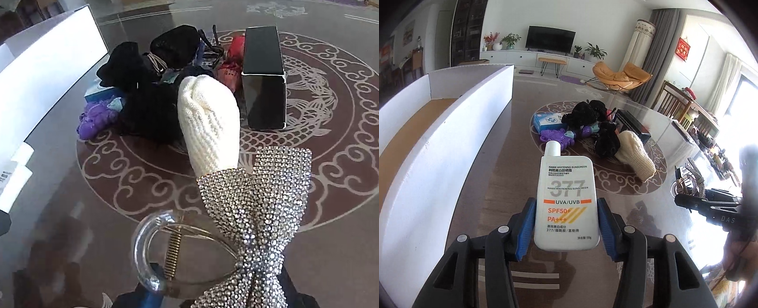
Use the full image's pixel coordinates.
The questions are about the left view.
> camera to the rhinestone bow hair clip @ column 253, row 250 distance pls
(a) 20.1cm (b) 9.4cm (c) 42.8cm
(b) 9.4cm
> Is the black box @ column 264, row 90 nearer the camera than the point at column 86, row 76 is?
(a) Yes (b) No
(a) Yes
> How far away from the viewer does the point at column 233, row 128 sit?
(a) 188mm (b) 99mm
(a) 188mm
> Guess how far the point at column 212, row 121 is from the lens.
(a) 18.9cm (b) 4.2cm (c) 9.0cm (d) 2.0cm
(a) 18.9cm
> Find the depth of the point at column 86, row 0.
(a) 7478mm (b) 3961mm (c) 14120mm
(b) 3961mm
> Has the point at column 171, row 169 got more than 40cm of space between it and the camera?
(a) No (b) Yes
(a) No
